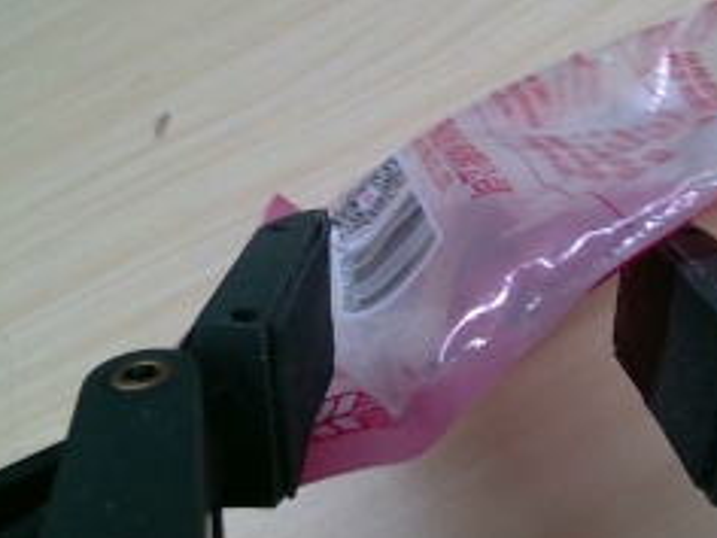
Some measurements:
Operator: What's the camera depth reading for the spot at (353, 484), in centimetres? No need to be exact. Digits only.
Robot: 18
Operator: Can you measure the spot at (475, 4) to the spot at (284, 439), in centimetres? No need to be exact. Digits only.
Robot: 24
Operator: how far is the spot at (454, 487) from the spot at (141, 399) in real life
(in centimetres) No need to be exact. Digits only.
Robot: 12
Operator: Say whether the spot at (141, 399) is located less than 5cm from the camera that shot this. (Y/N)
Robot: N
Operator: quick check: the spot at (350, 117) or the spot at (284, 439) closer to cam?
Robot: spot at (284, 439)
